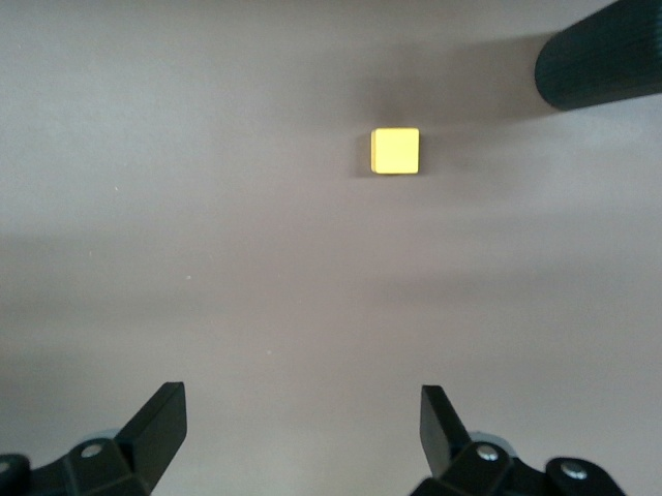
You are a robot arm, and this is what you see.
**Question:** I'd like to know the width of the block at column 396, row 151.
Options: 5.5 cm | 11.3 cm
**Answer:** 5.5 cm

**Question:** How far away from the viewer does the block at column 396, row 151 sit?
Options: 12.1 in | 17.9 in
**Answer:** 17.9 in

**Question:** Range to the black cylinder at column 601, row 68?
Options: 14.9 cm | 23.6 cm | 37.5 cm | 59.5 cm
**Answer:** 37.5 cm

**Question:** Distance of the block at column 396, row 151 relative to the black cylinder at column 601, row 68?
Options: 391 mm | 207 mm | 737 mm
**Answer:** 207 mm

